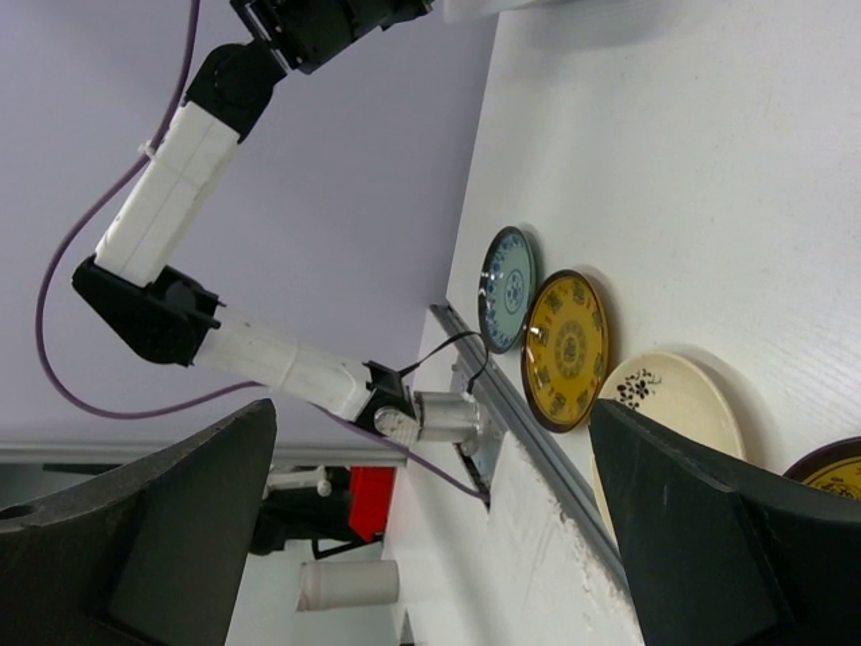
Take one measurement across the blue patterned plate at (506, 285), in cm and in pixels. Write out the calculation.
True size ~ 14.8 cm
Edge pixels: (497, 353), (515, 228)
Size in the image = sqrt((515 - 497)**2 + (353 - 228)**2) = 126 px
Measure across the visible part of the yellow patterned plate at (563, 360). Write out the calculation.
True size ~ 14.8 cm
Edge pixels: (564, 271), (564, 431)
Size in the image = 431 - 271 = 160 px
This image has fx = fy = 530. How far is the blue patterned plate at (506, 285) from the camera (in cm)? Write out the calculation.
Distance from the camera = focal length * true size / size in the image = 530 * 14.8 / 126 = 62.3 cm
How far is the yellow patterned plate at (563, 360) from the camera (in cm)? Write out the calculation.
Distance from the camera = focal length * true size / size in the image = 530 * 14.8 / 160 = 49.0 cm
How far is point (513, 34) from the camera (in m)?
0.699
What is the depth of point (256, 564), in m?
2.041
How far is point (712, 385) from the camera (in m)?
0.312
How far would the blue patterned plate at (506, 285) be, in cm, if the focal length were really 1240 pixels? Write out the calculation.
Distance from the camera = focal length * true size / size in the image = 1240 * 14.8 / 126 = 145.7 cm
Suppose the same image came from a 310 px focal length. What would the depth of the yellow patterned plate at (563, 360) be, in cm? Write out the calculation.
Distance from the camera = focal length * true size / size in the image = 310 * 14.8 / 160 = 28.7 cm
